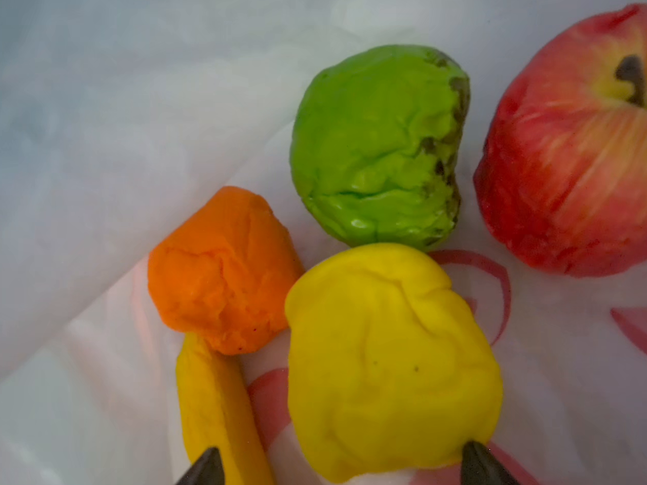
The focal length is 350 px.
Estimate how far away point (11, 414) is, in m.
0.243
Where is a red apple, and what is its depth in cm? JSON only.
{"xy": [629, 132], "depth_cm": 8.2}
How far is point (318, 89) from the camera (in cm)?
11.3
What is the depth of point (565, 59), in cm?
9.3
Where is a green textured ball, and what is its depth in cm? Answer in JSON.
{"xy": [383, 106], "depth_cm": 9.8}
